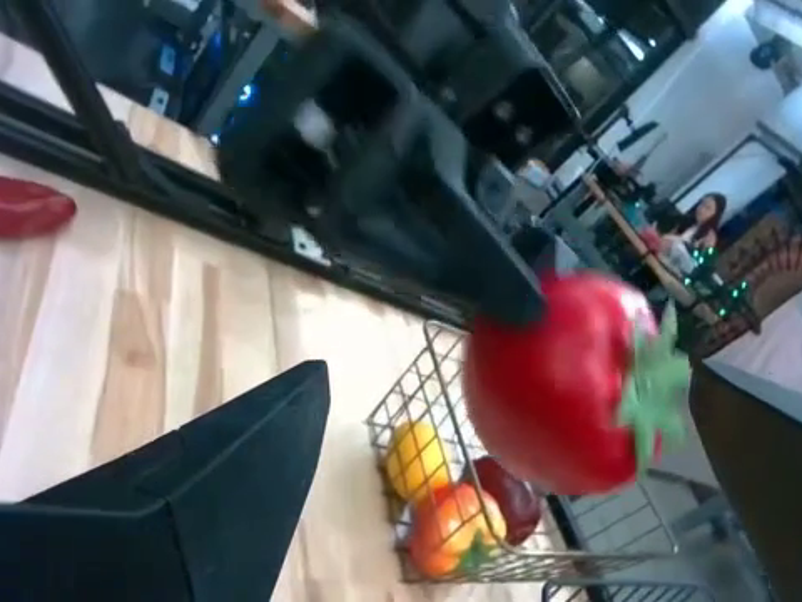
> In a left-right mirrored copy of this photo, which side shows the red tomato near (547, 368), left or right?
Left
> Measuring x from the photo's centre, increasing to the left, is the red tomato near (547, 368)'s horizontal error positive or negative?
Negative
